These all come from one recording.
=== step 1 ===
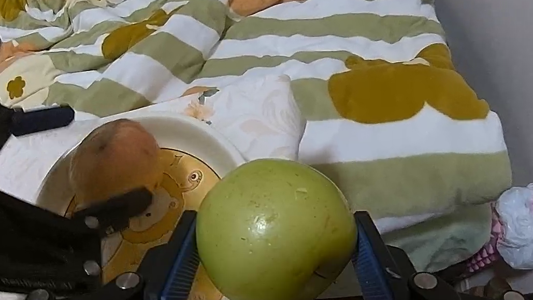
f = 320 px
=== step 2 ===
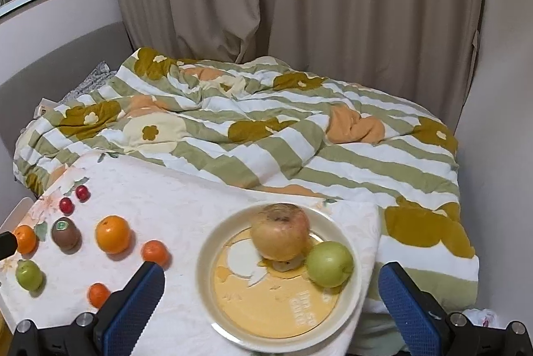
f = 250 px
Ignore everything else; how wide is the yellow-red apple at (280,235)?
6.9 centimeters
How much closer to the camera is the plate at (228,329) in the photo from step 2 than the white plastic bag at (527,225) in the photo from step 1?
17.7 centimeters
